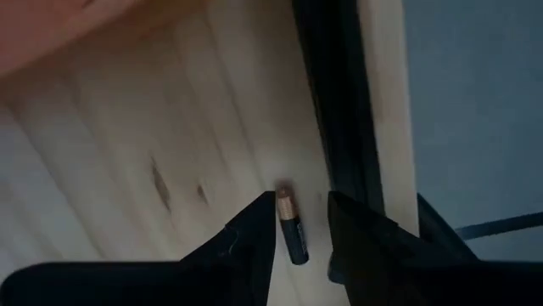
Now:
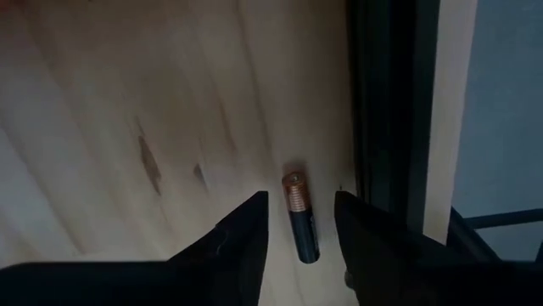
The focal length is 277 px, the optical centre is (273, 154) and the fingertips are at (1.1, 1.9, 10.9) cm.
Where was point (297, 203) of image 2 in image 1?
[287, 212]
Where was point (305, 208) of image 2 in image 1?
[294, 216]
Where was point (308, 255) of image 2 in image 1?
[298, 257]
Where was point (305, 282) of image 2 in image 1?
[298, 282]
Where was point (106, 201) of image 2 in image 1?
[126, 218]
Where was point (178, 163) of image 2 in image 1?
[184, 183]
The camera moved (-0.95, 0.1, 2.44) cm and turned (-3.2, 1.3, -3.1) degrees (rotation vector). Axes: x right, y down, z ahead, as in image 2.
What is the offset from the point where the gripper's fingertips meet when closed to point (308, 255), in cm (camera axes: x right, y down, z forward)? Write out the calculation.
Same point in image 1: (298, 257)
Lens distortion: small
Corrected for the turn = (298, 257) rotated by (3.2, -1.3, 3.1) degrees = (286, 241)
Parallax in x = 286 − 308 = -22 px
Pixels from centre = 286 − 273 = 13 px
Depth = (focal length × move right − pixels from centre × move ahead) ÷ parallax = (277 × (-0.95) − 13 × 2.44) ÷ (-22) = (-263.15 − 31.72) ÷ (-22) = -294.87 ÷ (-22) = 13.4 cm
Right of the camera = (x − centre x) × depth ÷ focal length = (308 − 273) × 13.4 ÷ 277 = 1.7 cm
Down from the camera = (y − centre y) × depth ÷ focal length = (255 − 154) × 13.4 ÷ 277 = 4.9 cm
Offset = (right, down, depth) − fingertips = (1.7, 4.9, 13.4) − (1.1, 1.9, 10.9) = (0.6, 3.0, 2.5) cm
Would the fingertips close on that exact spot? no
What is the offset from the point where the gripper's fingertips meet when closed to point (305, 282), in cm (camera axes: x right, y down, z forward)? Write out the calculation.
Same point in image 1: (298, 282)
Lens distortion: small
Corrected for the turn = (298, 282) rotated by (3.2, -1.3, 3.1) degrees = (285, 264)
Parallax in x = 285 − 305 = -20 px
Pixels from centre = 285 − 273 = 12 px
Depth = (focal length × move right − pixels from centre × move ahead) ÷ parallax = (277 × (-0.95) − 12 × 2.44) ÷ (-20) = (-263.15 − 29.28) ÷ (-20) = -292.43 ÷ (-20) = 14.6 cm
Right of the camera = (x − centre x) × depth ÷ focal length = (305 − 273) × 14.6 ÷ 277 = 1.7 cm
Down from the camera = (y − centre y) × depth ÷ focal length = (282 − 154) × 14.6 ÷ 277 = 6.7 cm
Offset = (right, down, depth) − fingertips = (1.7, 6.7, 14.6) − (1.1, 1.9, 10.9) = (0.6, 4.8, 3.7) cm
Would the fingertips close on that exact spot? no
